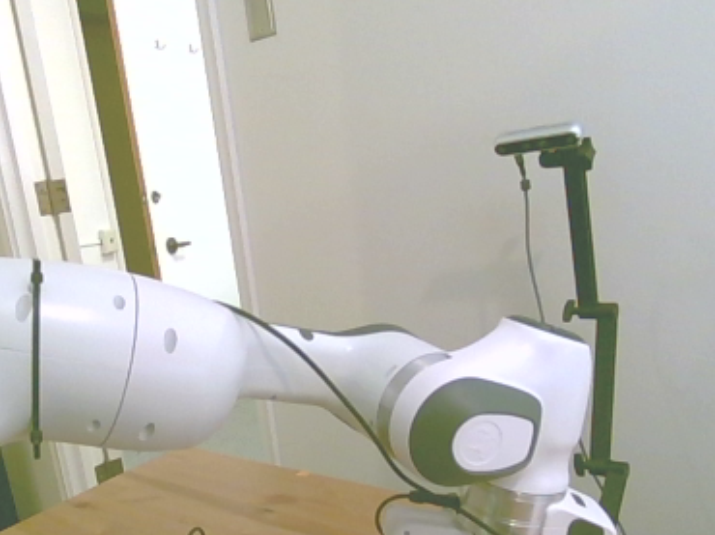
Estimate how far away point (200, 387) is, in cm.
43.9
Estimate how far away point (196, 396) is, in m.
0.440
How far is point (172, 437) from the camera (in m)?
0.450
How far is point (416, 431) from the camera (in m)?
0.534
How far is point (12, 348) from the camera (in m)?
0.401
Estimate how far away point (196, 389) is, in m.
0.438
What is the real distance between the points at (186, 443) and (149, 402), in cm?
4.8
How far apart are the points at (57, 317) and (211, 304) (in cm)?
9.7
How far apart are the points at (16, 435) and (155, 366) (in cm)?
8.8
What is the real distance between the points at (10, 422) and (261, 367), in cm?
21.3
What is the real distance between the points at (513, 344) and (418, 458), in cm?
11.5
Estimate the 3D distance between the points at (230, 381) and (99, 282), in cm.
9.7
